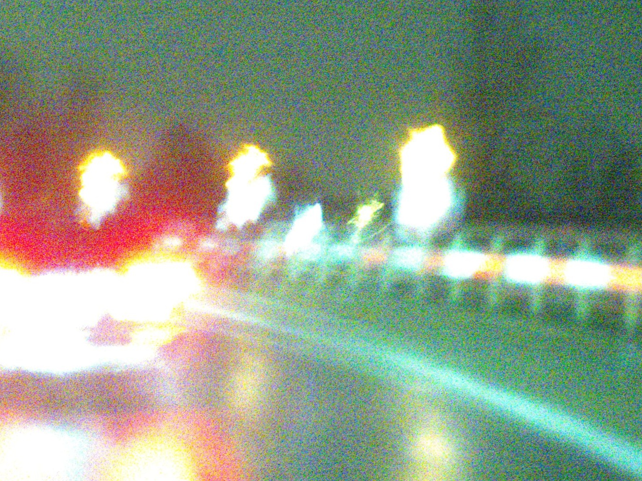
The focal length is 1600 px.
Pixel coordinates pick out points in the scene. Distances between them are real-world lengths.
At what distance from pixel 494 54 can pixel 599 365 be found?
8.23m

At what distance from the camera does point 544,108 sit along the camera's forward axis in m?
24.5

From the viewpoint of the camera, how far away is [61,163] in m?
38.9

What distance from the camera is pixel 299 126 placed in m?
31.8

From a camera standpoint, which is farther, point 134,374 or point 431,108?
point 431,108

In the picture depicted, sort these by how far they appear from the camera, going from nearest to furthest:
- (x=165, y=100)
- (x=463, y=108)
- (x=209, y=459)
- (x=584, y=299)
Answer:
(x=209, y=459) < (x=584, y=299) < (x=463, y=108) < (x=165, y=100)

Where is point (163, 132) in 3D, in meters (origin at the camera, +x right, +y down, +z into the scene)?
(-3.84, -2.62, 39.08)

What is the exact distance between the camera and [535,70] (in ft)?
79.8

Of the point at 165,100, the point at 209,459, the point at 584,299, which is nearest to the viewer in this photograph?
the point at 209,459

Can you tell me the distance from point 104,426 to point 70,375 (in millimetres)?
422

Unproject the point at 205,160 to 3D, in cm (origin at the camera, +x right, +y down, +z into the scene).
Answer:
(-285, -195, 3935)

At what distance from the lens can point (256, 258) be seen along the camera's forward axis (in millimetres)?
30310

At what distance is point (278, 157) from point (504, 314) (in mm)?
11277

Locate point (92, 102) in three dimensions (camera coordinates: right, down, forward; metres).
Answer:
(-5.54, -3.34, 38.84)

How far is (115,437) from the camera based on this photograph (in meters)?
11.0

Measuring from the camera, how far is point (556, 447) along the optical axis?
36.3 feet

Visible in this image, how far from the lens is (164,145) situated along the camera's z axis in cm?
3912

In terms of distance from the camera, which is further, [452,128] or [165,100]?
[165,100]

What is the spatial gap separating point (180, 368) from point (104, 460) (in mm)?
884

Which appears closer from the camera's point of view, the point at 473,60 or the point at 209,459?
the point at 209,459

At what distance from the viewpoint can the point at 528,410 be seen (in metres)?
13.2

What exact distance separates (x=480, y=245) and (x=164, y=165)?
1604 cm

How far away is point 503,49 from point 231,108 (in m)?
8.82
